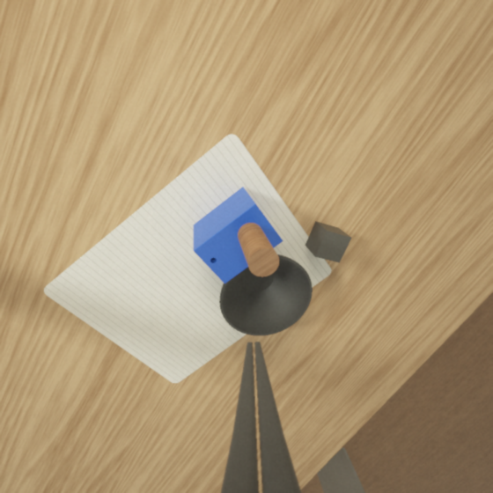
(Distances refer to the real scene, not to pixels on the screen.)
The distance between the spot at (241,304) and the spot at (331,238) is 14.7 centimeters.
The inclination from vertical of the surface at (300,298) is 25°.
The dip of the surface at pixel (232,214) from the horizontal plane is 90°.
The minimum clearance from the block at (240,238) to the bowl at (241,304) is 0.7 centimeters.
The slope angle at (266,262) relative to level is 0°.
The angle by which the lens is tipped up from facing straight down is 26°.
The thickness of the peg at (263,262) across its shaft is 2.5 centimeters.
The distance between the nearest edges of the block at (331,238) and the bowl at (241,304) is 2.2 centimeters.
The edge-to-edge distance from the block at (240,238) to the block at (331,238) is 6.6 centimeters.
